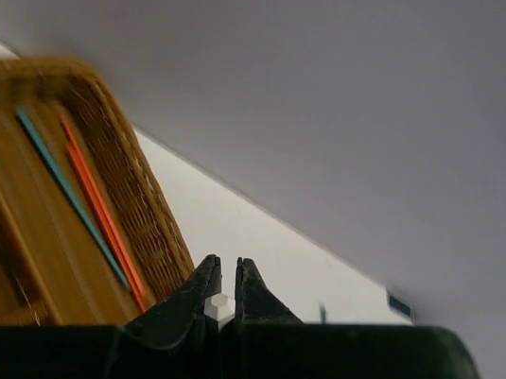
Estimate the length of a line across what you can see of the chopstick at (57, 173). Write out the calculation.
Real span ~ 19.4 cm
Edge pixels: (17, 108), (129, 289)
Span in the image = sqrt((129 - 17)**2 + (289 - 108)**2) = 213 px
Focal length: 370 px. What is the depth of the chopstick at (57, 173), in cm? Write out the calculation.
Depth = focal length * real span / span in the image = 370 * 19.4 / 213 = 33.7 cm
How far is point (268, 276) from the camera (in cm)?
51.7
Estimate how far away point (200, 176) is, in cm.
47.8
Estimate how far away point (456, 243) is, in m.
0.552
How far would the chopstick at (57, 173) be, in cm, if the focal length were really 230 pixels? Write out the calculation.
Depth = focal length * real span / span in the image = 230 * 19.4 / 213 = 20.9 cm
